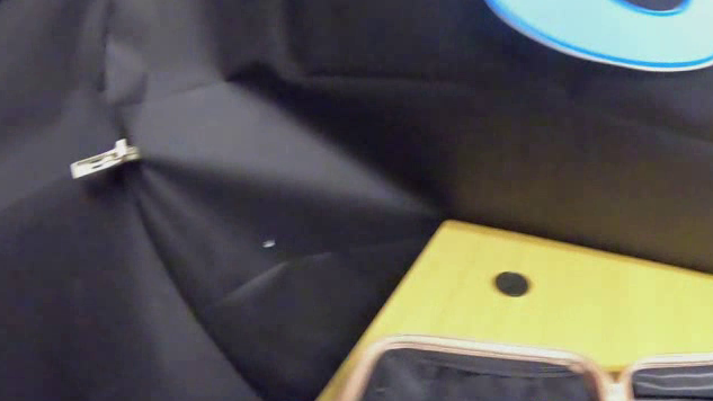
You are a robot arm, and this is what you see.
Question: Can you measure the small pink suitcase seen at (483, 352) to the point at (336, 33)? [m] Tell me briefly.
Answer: Approximately 0.445 m.

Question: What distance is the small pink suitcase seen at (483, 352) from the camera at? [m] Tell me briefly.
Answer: That's 0.290 m.

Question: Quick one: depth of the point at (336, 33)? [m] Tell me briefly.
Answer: Estimated at 0.422 m.

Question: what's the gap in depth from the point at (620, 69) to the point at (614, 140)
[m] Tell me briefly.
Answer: Depth difference is 0.060 m.

